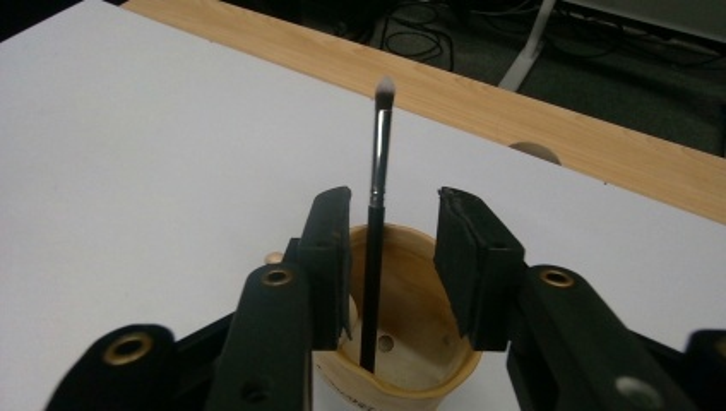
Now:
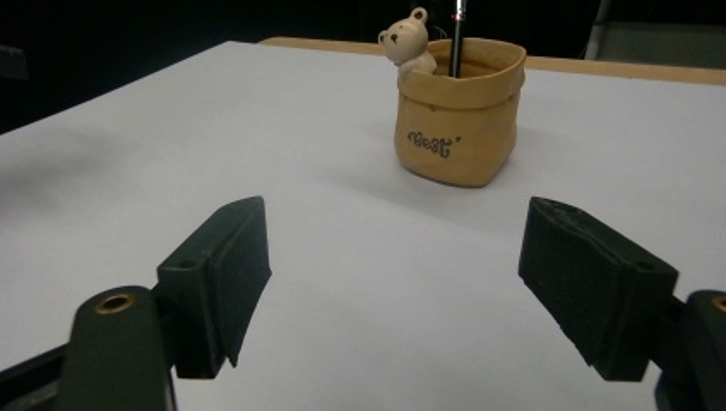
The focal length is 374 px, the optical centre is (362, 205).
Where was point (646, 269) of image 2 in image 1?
on the gripper
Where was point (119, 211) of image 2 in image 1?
out of view
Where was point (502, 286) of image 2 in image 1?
out of view
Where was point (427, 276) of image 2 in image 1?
out of view
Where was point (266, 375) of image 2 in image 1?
out of view
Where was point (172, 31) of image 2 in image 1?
out of view
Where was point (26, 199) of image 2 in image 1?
out of view
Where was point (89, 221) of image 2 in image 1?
out of view
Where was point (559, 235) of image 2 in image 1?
on the gripper
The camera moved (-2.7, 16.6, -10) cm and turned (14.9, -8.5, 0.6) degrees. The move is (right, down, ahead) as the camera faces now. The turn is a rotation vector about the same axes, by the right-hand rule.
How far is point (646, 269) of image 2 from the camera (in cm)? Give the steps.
Match in image 1: it moves with the camera, so can't triangulate
Depth by eye ≈ 6.4 cm
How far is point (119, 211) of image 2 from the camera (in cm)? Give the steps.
Match in image 1: out of view, so can't triangulate
Depth by eye ≈ 28.9 cm
